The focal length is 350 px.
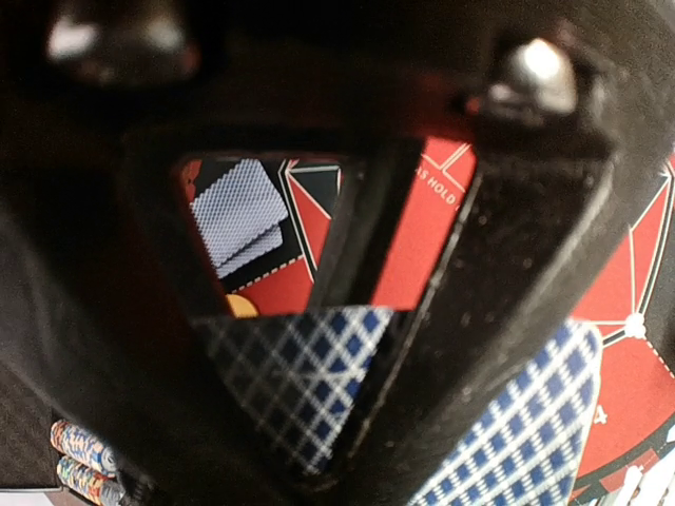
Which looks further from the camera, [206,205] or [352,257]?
[206,205]

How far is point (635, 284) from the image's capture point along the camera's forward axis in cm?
17.8

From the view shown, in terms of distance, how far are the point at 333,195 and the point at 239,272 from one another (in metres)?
0.09

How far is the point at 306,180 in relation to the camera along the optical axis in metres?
0.25

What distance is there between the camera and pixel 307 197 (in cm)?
25.0

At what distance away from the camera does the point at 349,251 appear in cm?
7.2

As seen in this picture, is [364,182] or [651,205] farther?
[651,205]

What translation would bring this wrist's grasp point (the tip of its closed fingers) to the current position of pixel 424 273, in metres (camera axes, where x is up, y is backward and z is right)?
(0.046, -0.127, 0.047)

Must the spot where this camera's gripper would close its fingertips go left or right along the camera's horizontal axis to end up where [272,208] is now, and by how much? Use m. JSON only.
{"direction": "left", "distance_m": 0.055}

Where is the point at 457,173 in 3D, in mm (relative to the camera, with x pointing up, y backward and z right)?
(59, -221, 72)

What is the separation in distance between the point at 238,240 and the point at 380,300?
11.4cm

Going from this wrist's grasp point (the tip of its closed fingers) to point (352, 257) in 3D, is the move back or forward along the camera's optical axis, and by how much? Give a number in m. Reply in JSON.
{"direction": "back", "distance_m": 0.021}

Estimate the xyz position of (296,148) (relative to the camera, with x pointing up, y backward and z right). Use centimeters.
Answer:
(2.2, -6.5, -1.0)

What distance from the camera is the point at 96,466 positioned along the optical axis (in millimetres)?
238

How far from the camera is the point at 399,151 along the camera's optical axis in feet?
0.23

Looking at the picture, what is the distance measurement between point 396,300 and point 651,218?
0.617ft

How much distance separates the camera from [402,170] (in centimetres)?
7.2

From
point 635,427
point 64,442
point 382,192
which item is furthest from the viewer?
point 64,442

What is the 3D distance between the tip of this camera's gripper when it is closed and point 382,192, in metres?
0.07

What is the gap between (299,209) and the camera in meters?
0.25

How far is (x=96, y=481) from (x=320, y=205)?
1.132 feet

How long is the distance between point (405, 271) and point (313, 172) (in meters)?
0.10

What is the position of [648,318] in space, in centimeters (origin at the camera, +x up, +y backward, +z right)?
(-3.6, -17.2, 19.5)

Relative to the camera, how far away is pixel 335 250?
74 mm

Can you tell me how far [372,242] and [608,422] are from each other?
0.717ft

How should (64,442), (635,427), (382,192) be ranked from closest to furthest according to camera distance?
(382,192), (635,427), (64,442)

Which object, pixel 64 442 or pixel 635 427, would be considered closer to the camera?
pixel 635 427
